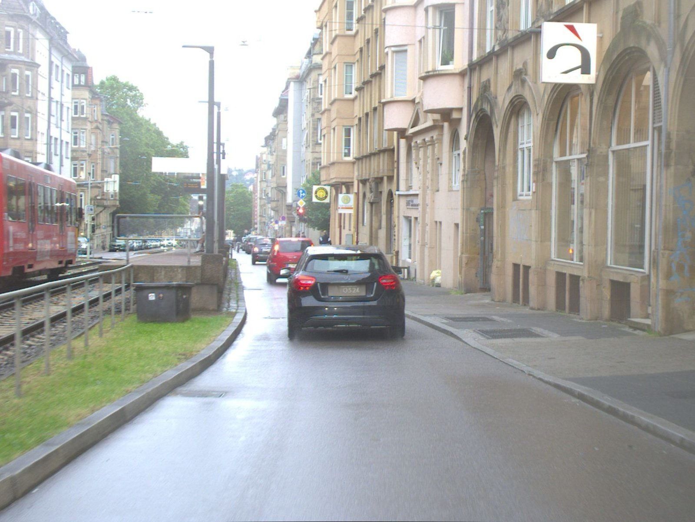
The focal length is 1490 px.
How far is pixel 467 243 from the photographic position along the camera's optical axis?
136 feet

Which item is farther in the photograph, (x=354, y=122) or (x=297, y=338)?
(x=354, y=122)

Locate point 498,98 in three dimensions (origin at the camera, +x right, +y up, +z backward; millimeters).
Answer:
(3597, 3857, -35523)

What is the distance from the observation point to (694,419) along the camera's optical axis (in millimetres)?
12285

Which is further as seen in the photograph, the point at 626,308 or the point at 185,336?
the point at 626,308

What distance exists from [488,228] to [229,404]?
24773 millimetres

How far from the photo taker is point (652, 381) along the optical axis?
1539 cm

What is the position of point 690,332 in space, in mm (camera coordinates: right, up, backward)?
(4702, -981, -20421)

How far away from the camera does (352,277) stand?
2160 cm

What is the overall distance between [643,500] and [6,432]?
15.4ft

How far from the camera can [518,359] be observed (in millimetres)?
18630

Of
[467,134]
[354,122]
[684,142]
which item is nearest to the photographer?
[684,142]

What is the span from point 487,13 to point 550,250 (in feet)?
35.3

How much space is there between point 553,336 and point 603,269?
328 centimetres

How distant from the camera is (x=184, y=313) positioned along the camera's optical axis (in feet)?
80.4

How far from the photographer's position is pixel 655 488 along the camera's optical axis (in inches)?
373

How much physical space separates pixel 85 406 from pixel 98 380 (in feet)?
7.65

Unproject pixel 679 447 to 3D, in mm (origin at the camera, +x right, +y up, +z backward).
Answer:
(2518, -1406, -11297)

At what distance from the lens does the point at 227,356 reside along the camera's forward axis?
60.4 feet

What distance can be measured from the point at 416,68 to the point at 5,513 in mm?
43803

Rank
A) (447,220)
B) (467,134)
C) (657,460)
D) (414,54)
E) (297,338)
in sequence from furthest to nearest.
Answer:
(414,54)
(447,220)
(467,134)
(297,338)
(657,460)

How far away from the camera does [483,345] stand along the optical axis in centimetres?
2109

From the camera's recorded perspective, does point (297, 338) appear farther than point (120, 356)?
Yes
